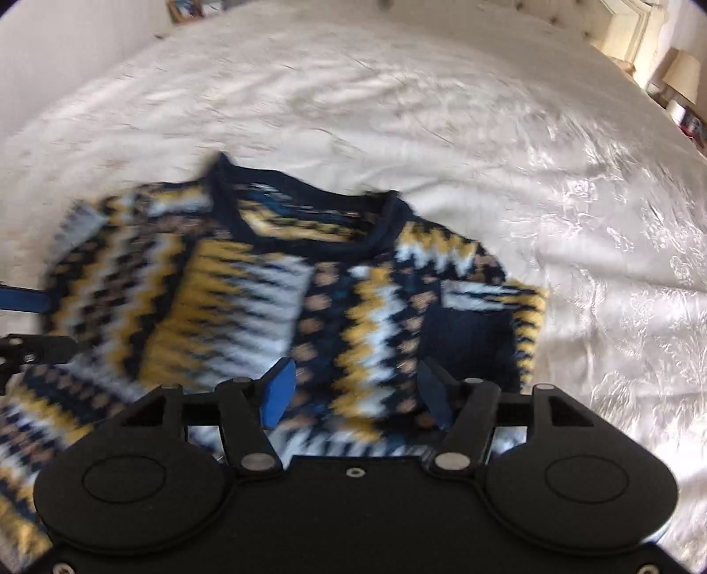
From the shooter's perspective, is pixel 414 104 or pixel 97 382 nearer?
pixel 97 382

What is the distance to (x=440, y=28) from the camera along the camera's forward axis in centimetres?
72.4

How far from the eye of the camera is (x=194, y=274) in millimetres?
214

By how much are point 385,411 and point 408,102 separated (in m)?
0.398

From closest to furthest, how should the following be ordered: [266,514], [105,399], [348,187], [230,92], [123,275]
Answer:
[266,514] → [105,399] → [123,275] → [348,187] → [230,92]

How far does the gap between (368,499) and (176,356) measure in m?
0.179

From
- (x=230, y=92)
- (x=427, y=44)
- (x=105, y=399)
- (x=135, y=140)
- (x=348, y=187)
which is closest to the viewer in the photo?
(x=105, y=399)

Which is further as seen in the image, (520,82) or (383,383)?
(520,82)

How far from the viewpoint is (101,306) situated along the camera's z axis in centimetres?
19.8

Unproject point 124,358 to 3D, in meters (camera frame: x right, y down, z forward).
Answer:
(-0.160, 0.047, 0.181)

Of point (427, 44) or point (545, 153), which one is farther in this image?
point (427, 44)

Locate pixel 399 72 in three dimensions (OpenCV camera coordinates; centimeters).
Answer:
(7.2, -37.6, 47.7)

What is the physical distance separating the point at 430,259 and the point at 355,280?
61 mm

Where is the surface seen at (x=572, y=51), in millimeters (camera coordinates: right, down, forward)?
(747, -828, 728)

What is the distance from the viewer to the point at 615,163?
39.1 cm

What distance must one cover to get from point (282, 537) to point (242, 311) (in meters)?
0.179

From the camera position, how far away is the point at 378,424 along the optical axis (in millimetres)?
174

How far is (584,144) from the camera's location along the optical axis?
413 millimetres

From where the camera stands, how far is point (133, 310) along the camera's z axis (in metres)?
0.198

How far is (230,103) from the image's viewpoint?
0.386 m

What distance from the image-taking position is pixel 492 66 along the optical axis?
579mm

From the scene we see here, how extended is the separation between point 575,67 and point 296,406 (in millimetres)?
1139

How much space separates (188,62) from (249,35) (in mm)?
212
